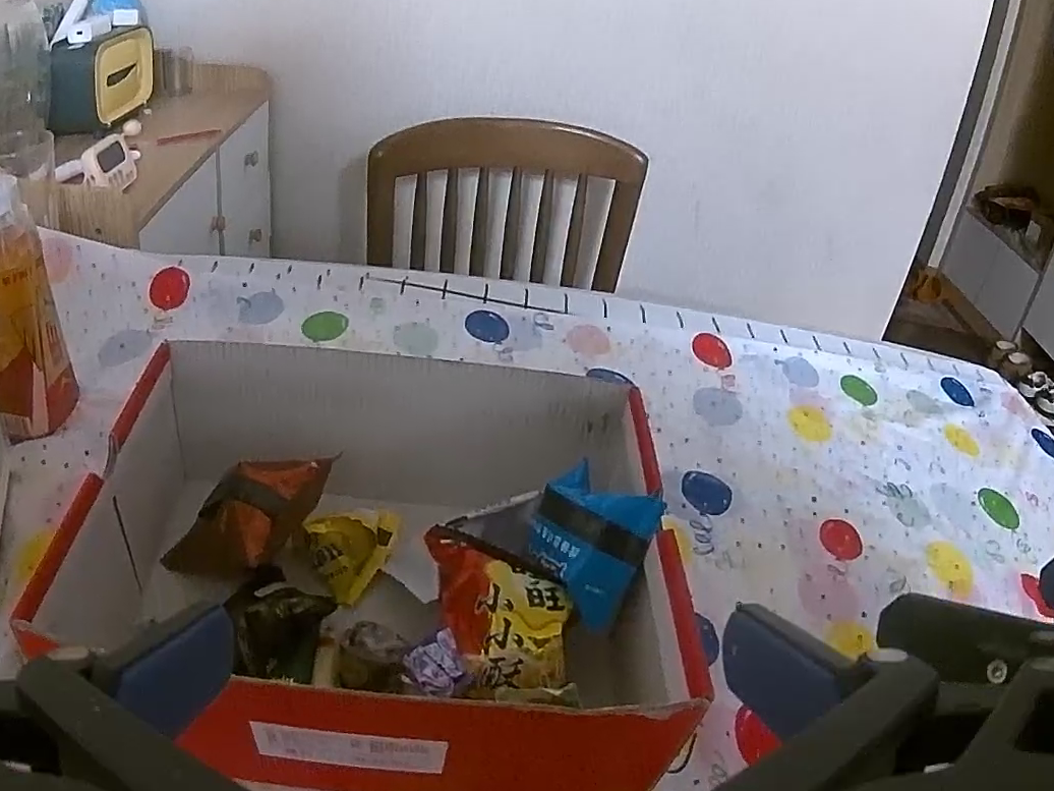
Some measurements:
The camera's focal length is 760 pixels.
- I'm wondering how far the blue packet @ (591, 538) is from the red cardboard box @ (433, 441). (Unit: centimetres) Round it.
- 13 cm.
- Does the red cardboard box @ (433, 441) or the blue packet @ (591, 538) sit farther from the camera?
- The red cardboard box.
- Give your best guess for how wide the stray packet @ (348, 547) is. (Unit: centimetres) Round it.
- 4 cm.
